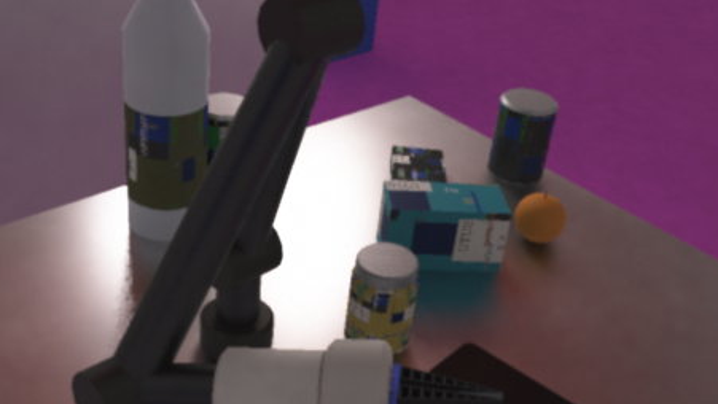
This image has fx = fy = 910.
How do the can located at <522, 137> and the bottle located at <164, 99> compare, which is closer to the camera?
It's the bottle.

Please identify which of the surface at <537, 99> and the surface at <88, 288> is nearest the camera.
The nearer one is the surface at <88, 288>.

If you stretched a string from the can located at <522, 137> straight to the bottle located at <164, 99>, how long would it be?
roughly 0.470 metres

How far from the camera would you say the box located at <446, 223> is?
0.983 metres from the camera.

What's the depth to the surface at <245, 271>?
Its depth is about 0.802 metres.

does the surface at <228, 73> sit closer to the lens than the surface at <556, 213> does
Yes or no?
No.

